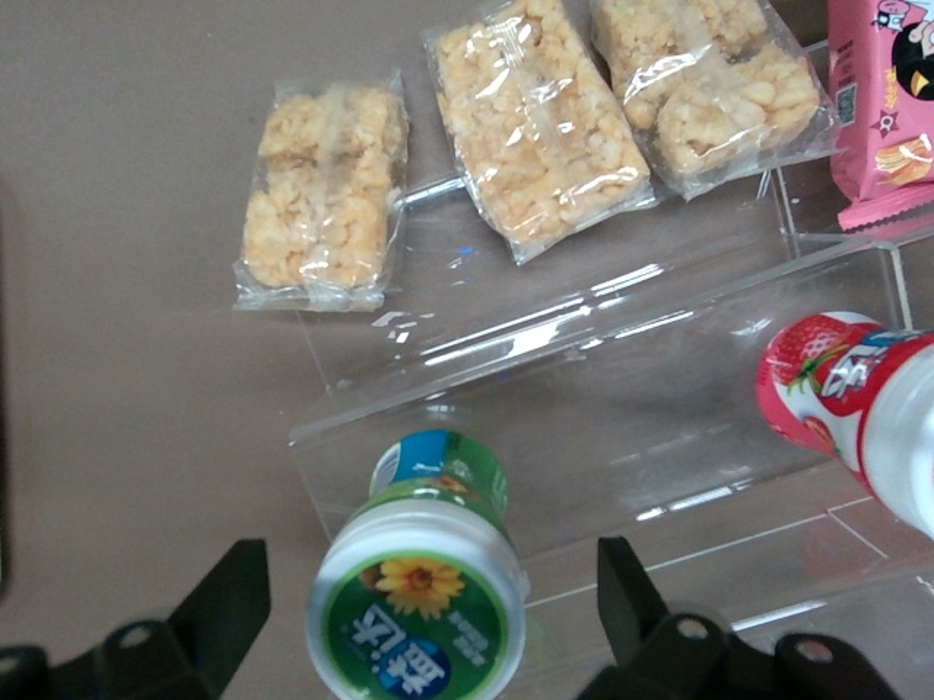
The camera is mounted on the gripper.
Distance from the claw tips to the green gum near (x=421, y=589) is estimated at two centimetres.
